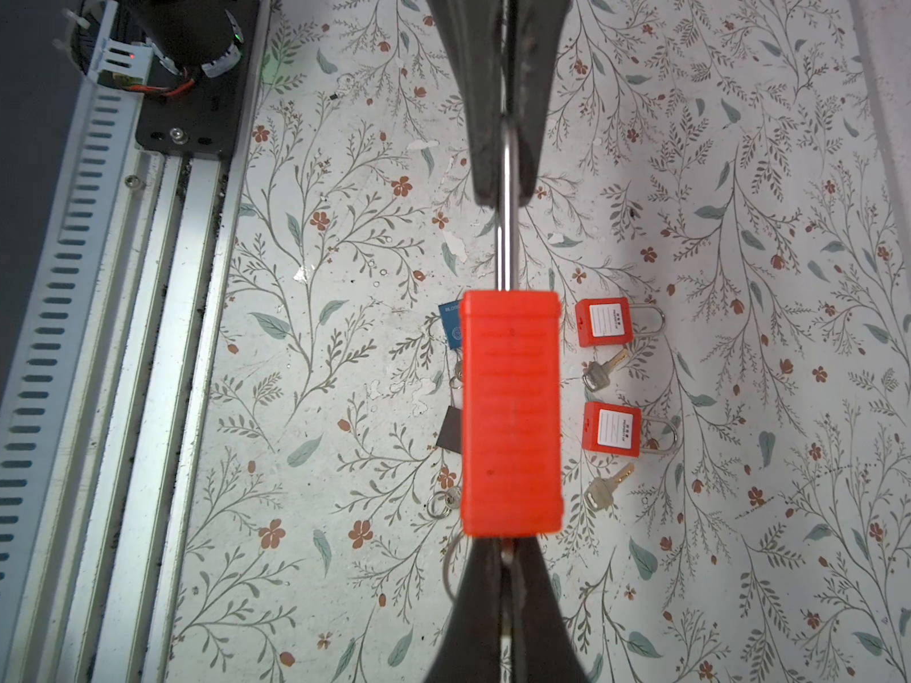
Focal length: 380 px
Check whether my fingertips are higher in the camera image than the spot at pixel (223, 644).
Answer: yes
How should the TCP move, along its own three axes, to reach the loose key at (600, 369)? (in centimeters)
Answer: 9.0 cm right; 10.2 cm down; 23.9 cm forward
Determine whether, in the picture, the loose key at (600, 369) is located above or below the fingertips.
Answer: above
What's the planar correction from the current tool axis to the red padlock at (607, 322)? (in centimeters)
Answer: 9.3 cm right; 6.1 cm down
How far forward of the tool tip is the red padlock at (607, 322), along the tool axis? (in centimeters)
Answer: 24.8 cm
